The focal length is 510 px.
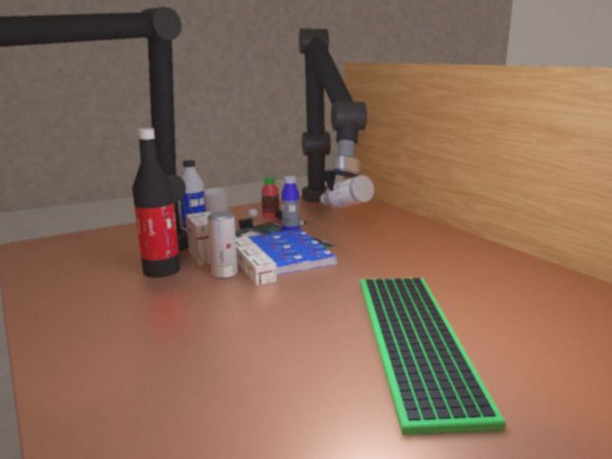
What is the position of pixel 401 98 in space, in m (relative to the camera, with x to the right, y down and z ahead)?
(0.276, -0.382, 1.452)

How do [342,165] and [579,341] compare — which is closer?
[579,341]

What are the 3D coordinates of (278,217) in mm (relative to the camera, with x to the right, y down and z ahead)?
(-77, -34, 1448)

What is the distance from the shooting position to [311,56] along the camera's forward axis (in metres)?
1.473

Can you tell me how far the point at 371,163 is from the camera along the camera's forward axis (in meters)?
1.627

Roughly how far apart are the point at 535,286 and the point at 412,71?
704 mm

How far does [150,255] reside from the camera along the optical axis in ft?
3.484

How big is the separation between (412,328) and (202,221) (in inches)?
21.31

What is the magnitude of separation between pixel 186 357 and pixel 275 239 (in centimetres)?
48.8

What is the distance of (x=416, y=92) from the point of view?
1394 millimetres

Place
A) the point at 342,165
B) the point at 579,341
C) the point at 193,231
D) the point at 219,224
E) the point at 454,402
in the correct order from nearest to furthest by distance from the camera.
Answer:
the point at 454,402 < the point at 579,341 < the point at 219,224 < the point at 193,231 < the point at 342,165

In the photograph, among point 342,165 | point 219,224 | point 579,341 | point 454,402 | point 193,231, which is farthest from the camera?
point 342,165

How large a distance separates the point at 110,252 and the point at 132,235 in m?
0.121

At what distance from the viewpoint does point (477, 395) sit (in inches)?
25.68

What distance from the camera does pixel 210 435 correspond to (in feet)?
2.053

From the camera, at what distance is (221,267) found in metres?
1.052

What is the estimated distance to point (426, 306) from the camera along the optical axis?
0.898 metres

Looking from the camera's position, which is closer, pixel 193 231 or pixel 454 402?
pixel 454 402

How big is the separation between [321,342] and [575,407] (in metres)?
0.377

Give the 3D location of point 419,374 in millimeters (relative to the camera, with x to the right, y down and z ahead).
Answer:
(159, 204, 700)

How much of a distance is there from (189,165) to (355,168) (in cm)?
41.6

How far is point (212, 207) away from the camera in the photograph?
141.8 centimetres

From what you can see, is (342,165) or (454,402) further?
(342,165)
